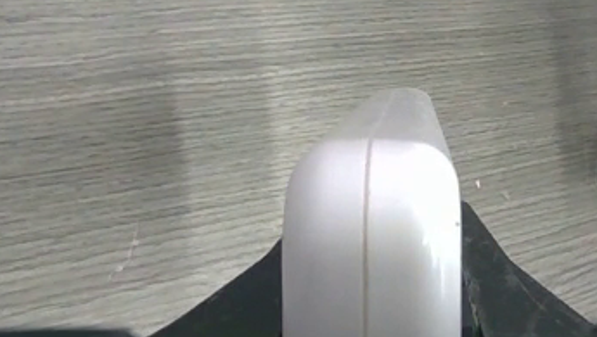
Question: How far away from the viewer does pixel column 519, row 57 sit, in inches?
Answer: ~12.2 in

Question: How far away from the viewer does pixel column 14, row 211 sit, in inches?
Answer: ~9.3 in

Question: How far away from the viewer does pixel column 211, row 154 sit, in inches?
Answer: ~10.2 in

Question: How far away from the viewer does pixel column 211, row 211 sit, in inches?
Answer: ~10.2 in

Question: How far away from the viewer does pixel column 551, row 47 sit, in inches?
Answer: ~12.5 in

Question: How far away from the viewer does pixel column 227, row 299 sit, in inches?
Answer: ~3.8 in

